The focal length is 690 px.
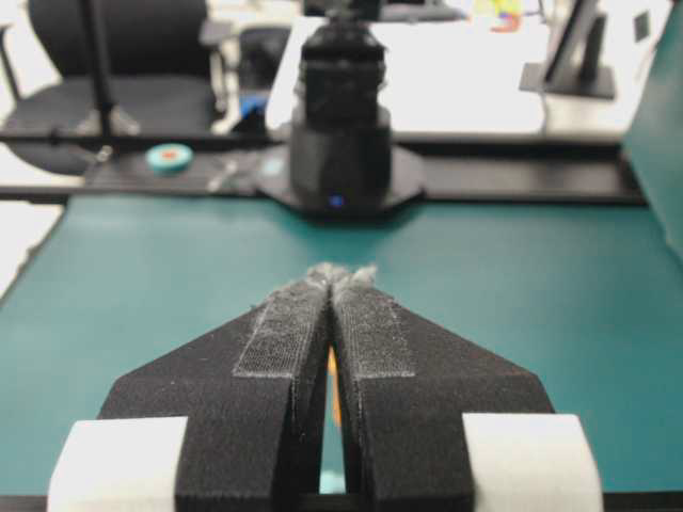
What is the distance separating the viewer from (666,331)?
2.055 ft

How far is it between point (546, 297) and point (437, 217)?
0.185 m

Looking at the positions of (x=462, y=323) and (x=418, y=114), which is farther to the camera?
(x=418, y=114)

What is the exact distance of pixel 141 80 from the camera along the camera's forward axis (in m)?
1.714

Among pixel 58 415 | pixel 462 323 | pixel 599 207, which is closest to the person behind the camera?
pixel 58 415

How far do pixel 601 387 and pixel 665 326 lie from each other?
0.400 feet

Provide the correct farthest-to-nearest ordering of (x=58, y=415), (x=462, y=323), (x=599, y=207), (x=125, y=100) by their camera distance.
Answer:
(x=125, y=100)
(x=599, y=207)
(x=462, y=323)
(x=58, y=415)

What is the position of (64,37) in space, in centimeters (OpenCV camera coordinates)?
(-65.4, -54.8, 166.3)

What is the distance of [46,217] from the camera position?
82.2cm

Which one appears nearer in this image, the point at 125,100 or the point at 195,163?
the point at 195,163

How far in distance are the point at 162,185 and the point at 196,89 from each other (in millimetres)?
904

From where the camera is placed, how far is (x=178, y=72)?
1.723 metres

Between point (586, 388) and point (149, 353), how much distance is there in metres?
0.355

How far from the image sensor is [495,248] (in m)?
0.748

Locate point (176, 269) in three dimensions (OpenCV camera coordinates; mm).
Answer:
(-159, 3, 687)

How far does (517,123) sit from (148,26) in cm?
103.3

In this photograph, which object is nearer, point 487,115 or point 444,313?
point 444,313

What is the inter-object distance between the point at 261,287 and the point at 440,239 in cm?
21.4

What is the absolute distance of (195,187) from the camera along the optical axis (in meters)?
0.837

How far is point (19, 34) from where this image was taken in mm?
1955

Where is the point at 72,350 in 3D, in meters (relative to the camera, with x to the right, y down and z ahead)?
(-0.218, 0.070, 0.571)

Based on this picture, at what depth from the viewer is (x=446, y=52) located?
1.289 m

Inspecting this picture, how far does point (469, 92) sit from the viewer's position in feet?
3.608
